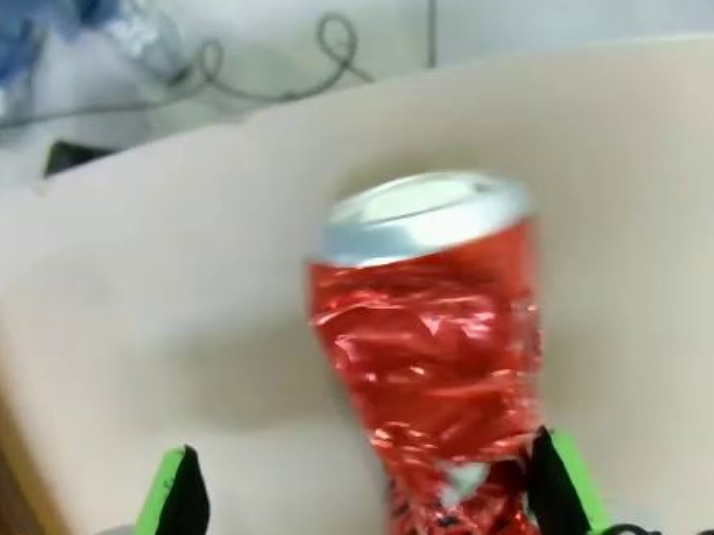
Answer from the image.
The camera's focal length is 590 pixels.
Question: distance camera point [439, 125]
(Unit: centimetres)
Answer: 15.1 cm

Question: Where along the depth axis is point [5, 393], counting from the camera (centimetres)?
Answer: 16.6 cm

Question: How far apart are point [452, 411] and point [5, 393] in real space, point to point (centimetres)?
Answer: 14.0 cm

